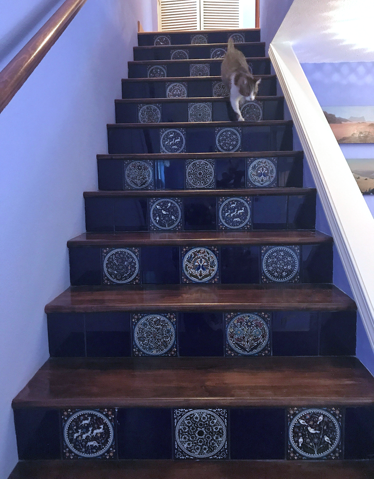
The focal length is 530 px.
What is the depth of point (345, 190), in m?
1.950
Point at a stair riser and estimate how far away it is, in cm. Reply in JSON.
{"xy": [163, 433], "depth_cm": 153.2}
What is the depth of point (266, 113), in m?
2.887
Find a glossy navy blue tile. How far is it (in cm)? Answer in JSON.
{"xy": [144, 433], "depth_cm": 153.3}
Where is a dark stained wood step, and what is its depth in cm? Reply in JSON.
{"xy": [203, 298], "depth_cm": 180.6}
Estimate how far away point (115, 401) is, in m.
1.509
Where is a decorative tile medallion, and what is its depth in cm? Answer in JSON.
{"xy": [201, 433], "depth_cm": 152.5}
